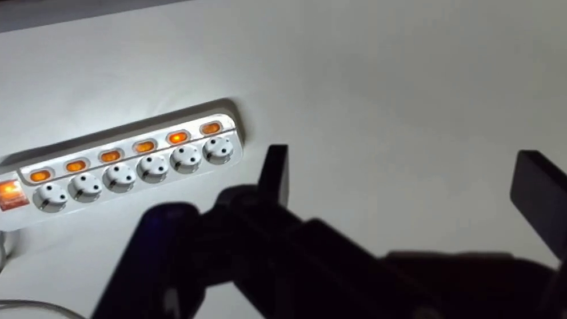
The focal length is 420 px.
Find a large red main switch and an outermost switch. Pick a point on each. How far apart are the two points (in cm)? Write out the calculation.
Large red main switch: pixel (9, 192), depth ≈ 50.3 cm
Outermost switch: pixel (211, 127), depth ≈ 53.1 cm
Offset in the image plane ≈ 24.6 cm
Depth offset = 53.1 − 50.3 = 2.8 cm
Distance = √(offset in the image plane² + depth offset²) = √(24.6² + 2.8²) = 24.8 cm
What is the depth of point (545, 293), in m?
0.076
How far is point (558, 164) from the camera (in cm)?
70.7
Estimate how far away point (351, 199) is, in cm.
64.5
